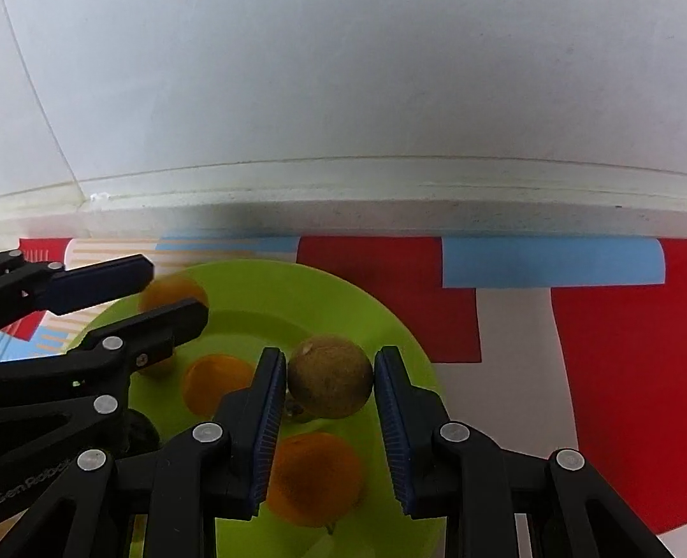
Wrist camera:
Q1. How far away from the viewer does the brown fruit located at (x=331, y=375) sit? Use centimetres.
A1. 10.5

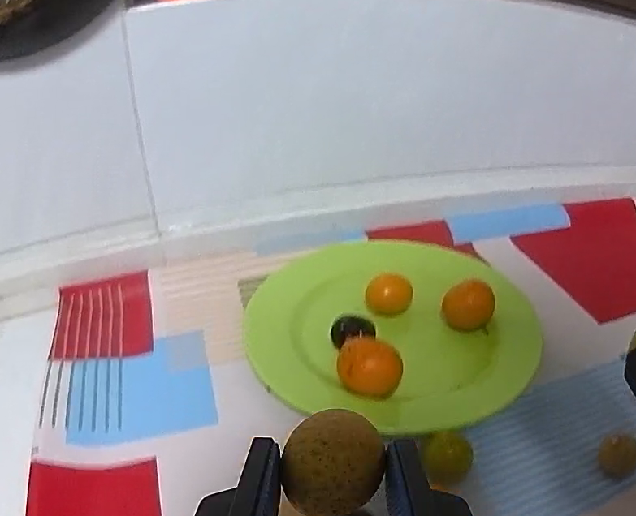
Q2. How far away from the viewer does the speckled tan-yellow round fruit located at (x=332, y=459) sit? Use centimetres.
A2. 10.2

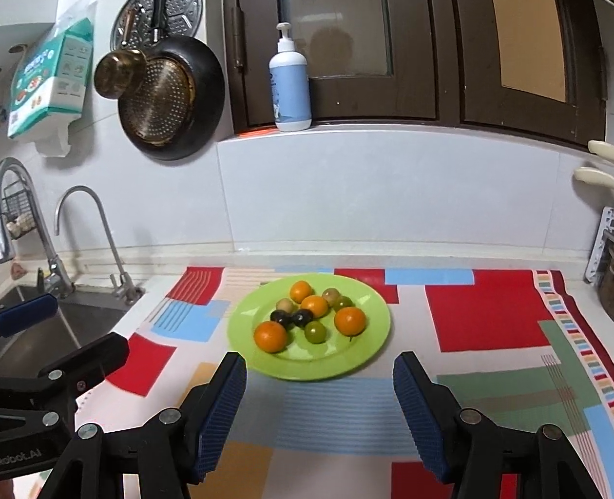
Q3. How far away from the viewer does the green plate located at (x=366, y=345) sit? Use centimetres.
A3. 33.6

